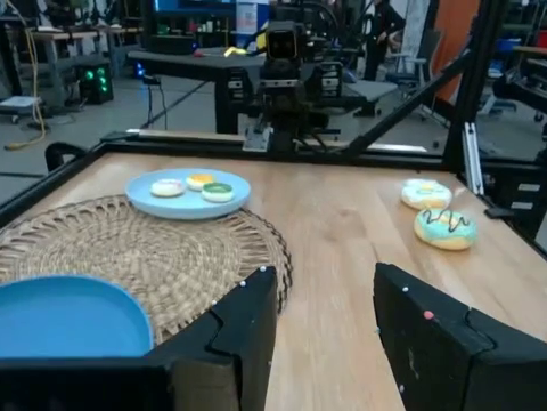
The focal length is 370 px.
the spot at pixel (105, 266) vs the spot at pixel (9, 86) nearer camera ... the spot at pixel (105, 266)
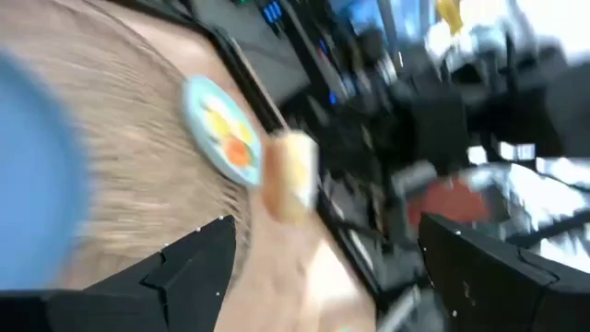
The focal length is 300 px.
the spot at pixel (41, 186) vs the spot at pixel (206, 232) nearer camera ... the spot at pixel (206, 232)
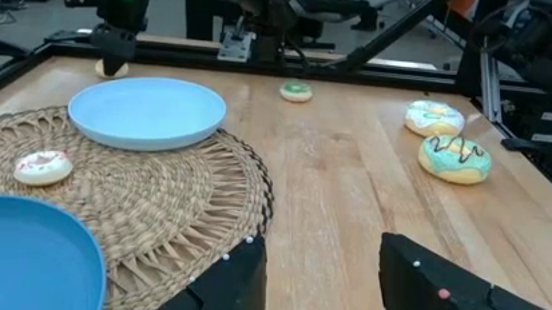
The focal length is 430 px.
the spot at pixel (10, 35) vs the spot at pixel (70, 150) nearer camera ... the spot at pixel (70, 150)
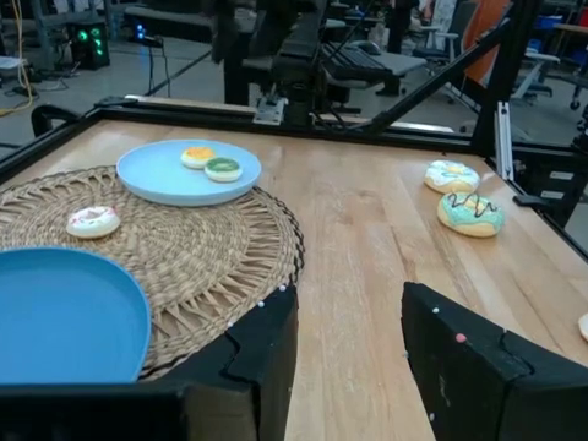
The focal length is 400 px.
the spot at pixel (409, 397) vs the spot at pixel (408, 235) nearer camera ... the spot at pixel (409, 397)
